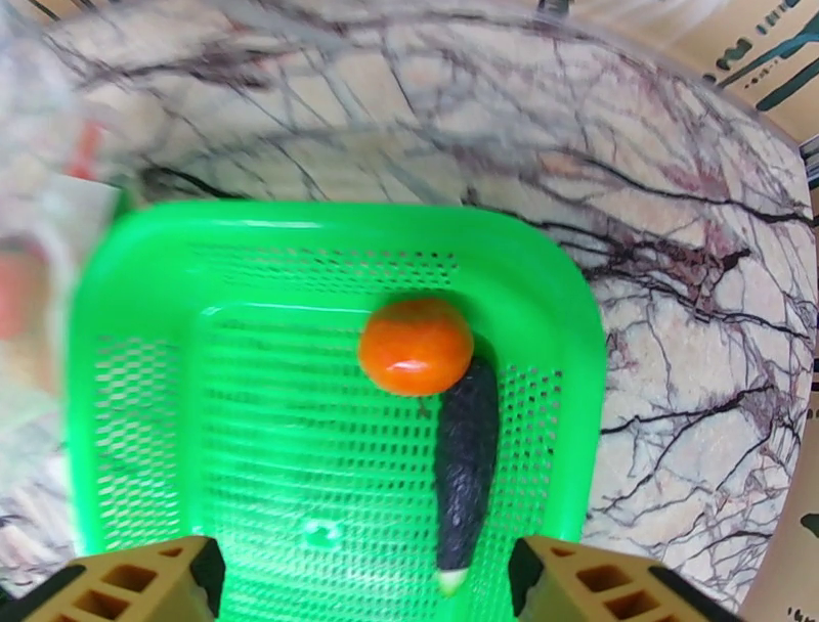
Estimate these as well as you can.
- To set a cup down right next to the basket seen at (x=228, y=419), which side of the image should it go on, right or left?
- Left
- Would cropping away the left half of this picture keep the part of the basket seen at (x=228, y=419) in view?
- No
